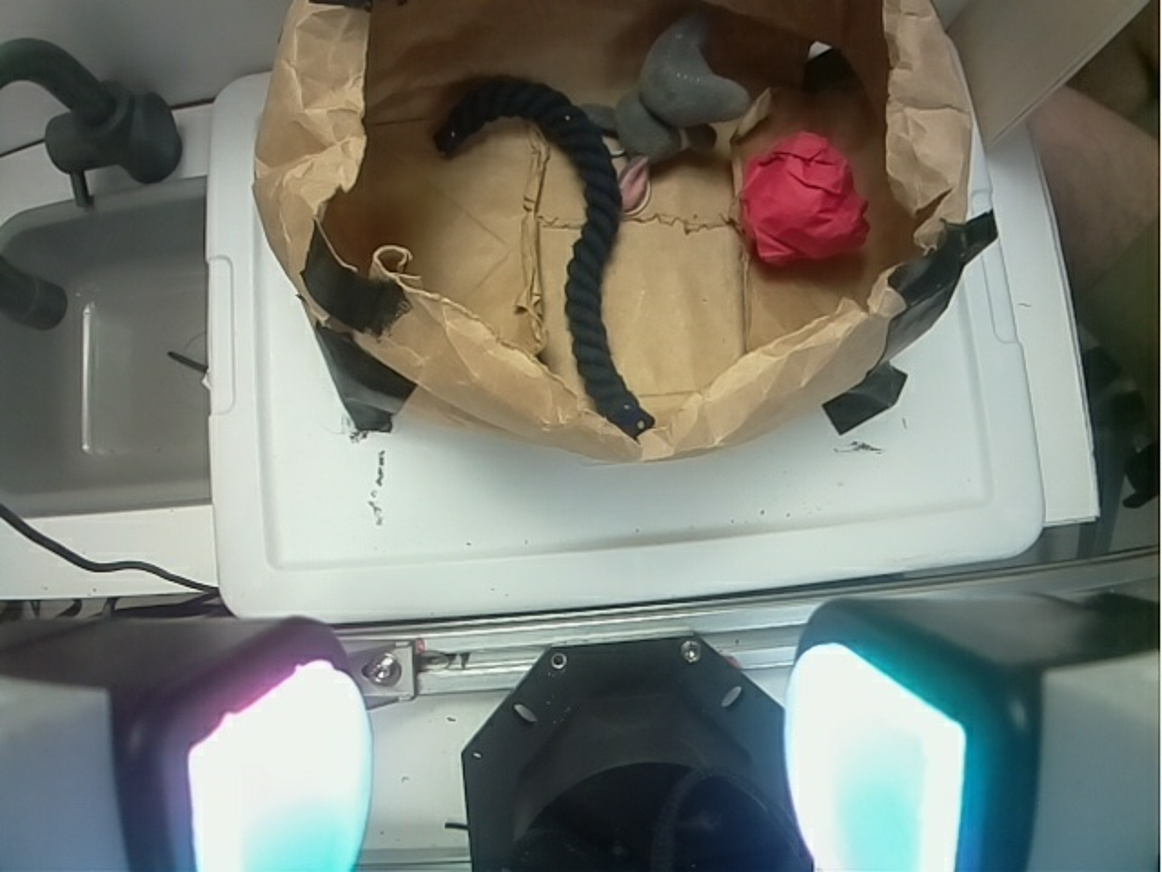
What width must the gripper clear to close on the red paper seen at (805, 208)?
49 millimetres

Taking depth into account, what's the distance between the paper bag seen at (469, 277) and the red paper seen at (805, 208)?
157 millimetres

